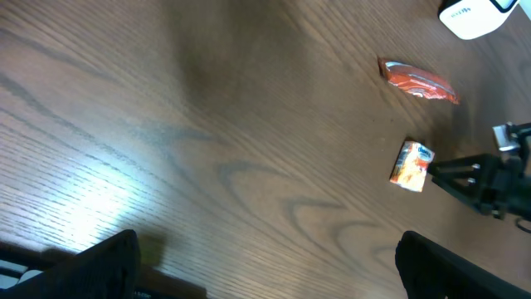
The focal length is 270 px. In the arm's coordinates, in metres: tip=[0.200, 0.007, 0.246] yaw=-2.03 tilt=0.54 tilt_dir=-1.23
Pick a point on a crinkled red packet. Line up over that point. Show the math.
Crinkled red packet: pixel (423, 84)
Spot straight below the gripper: (185, 161)
Error right in the picture ≈ 0.370 m
Error up in the picture ≈ 0.116 m
Picture right, in the arm's axes = (cos(yaw), sin(yaw)) = (cos(-2.03), sin(-2.03)) = (-0.443, -0.896)
Picture up, in the arm's axes = (-sin(yaw), cos(yaw)) = (0.896, -0.443)
Move = error right × picture right + error up × picture up = 0.370 × (-0.443, -0.896) + 0.116 × (0.896, -0.443) = (-0.060, -0.383) m
Goal = tip + move = (0.200, 0.007) + (-0.060, -0.383) = (0.140, -0.376) m
Length of the move = √((-0.060)² + (-0.383)²) = 0.388 m
Already lined up (within 0.02 m)? 0.388 ≥ 0.02, so no
